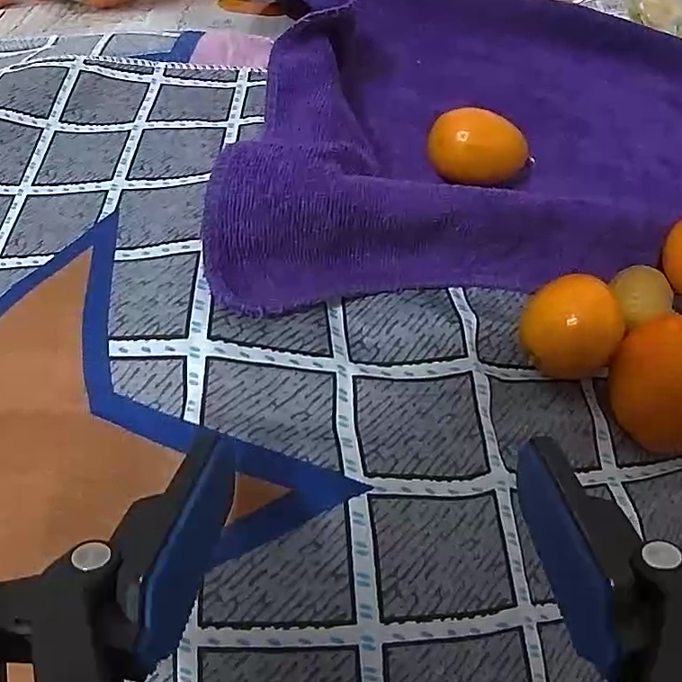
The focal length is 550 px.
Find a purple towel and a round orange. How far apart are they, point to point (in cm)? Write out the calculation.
Purple towel: at (646, 129), depth ≈ 29.0 cm
Round orange: at (571, 324), depth ≈ 15.9 cm
Offset in the image plane ≈ 15.1 cm
Depth offset = 29.0 - 15.9 = 13.1 cm
Total distance = sqrt(offset in the image plane^2 + depth offset^2) = sqrt(15.1^2 + 13.1^2) = 20.0 cm
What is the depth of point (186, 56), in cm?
25.3
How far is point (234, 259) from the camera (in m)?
0.16
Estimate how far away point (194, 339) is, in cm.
15.3
